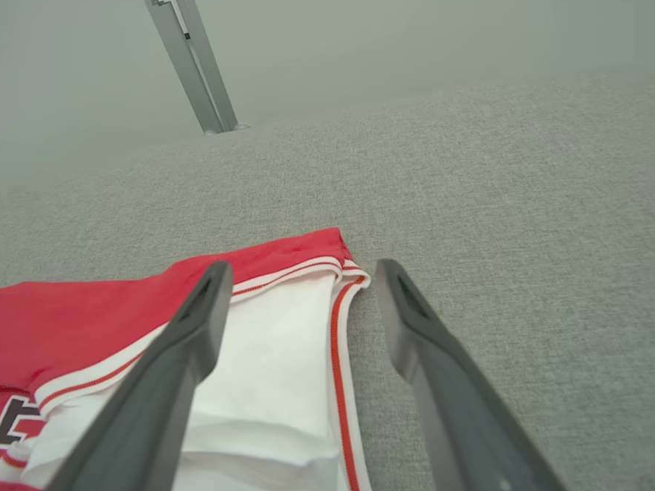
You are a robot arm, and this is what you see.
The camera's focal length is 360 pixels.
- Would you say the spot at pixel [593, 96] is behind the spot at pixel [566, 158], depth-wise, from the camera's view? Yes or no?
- Yes
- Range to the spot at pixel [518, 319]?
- ~178 mm
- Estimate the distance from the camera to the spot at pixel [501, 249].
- ~206 mm
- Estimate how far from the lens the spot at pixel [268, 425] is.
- ~137 mm
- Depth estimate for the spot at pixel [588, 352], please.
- ~163 mm
